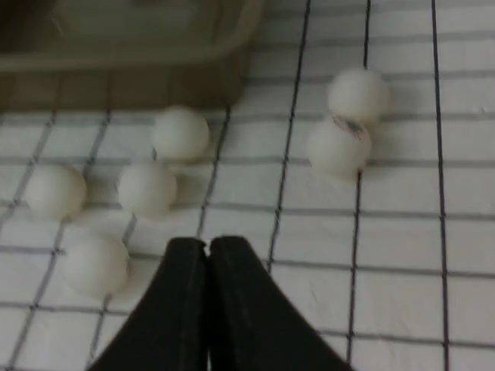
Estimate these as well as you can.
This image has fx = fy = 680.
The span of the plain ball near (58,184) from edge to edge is 4 centimetres.
